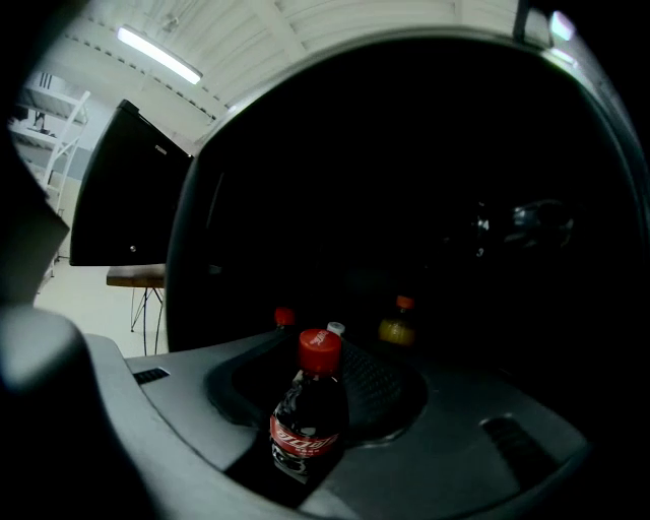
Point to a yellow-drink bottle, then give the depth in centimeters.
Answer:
(397, 323), 22.6 centimeters

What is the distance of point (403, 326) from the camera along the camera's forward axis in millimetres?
219

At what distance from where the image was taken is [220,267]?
7.54 inches

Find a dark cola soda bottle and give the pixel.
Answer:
(308, 412)

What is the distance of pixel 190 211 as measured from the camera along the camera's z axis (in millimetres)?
149

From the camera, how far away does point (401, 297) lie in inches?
9.16
